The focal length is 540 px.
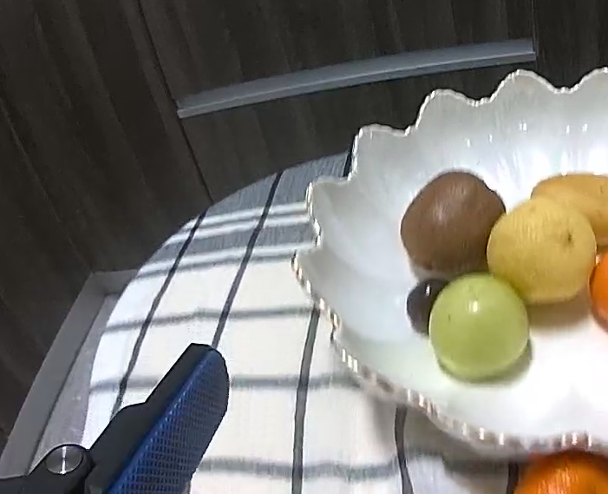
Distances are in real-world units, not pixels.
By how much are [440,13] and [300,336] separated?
1.893ft

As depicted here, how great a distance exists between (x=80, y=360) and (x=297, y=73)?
2.518 feet

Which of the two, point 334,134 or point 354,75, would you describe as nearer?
point 354,75

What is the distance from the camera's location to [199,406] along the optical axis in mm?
103

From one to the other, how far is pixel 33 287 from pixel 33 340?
0.10 meters

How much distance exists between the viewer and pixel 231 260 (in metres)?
0.40

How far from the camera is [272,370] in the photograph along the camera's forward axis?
11.95 inches

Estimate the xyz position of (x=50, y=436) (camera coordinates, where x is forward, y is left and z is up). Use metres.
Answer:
(0.950, 0.532, -0.380)

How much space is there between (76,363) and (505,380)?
3.490 feet

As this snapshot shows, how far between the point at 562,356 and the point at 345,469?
0.399 feet

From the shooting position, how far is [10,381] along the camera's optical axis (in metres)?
0.90

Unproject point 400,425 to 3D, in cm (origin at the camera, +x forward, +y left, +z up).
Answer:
(24.1, -4.2, -8.5)

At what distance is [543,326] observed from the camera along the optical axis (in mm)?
258

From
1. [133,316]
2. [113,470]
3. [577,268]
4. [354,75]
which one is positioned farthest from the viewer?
[354,75]

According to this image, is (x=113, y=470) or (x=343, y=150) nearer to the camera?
(x=113, y=470)

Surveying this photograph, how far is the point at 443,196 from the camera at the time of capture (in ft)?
0.94

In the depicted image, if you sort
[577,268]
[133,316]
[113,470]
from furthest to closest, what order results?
[133,316], [577,268], [113,470]

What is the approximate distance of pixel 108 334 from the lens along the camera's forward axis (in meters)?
0.37

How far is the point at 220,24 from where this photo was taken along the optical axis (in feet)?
2.52

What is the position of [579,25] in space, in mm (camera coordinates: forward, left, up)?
(659, -396, 328)

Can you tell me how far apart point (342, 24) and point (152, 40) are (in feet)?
1.03

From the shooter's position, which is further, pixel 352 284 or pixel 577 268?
pixel 352 284

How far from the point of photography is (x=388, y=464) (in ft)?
0.77
